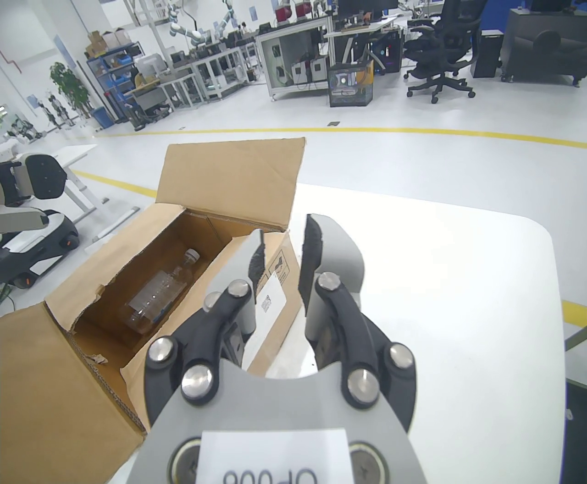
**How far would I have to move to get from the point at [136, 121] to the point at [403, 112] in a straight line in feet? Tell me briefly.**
It's about 16.0 ft.

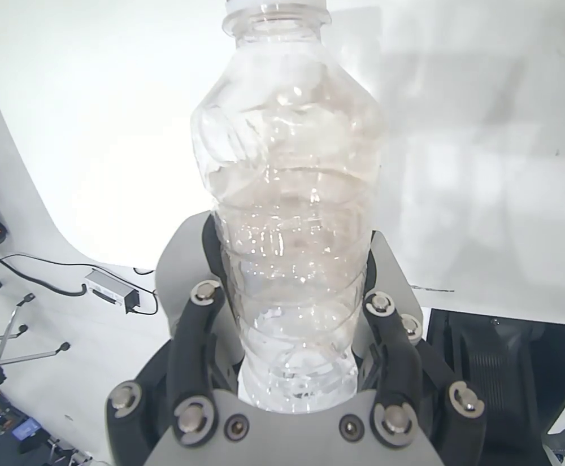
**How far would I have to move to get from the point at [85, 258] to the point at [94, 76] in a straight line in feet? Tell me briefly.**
It's about 5.1 ft.

